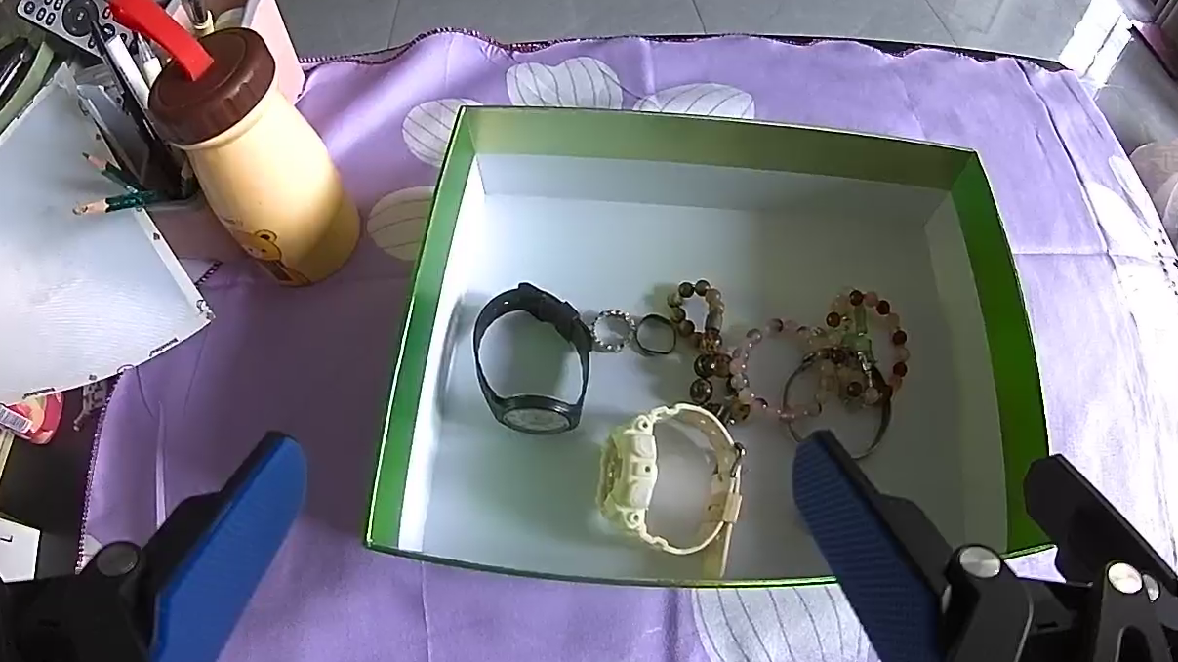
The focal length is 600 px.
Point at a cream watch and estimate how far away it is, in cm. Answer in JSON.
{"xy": [630, 475], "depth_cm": 22.5}
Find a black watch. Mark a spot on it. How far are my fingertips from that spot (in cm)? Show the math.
Where the fingertips would meet: at (545, 420), depth ≈ 13.1 cm
Black watch: at (533, 413), depth ≈ 25.8 cm
Forward = object depth - fingertip depth = 25.8 - 13.1 = 12.7 cm
Right of the fingertips ≈ -0.6 cm
Down from the fingertips ≈ 3.1 cm
Distance = √(forward² + right² + down²) = √(12.7² + (-0.6)² + 3.1²) = 13.1 cm
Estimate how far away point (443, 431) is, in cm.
27.8
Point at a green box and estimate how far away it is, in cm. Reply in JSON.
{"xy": [603, 211], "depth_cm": 33.6}
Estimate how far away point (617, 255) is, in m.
0.322
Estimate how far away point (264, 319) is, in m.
0.315
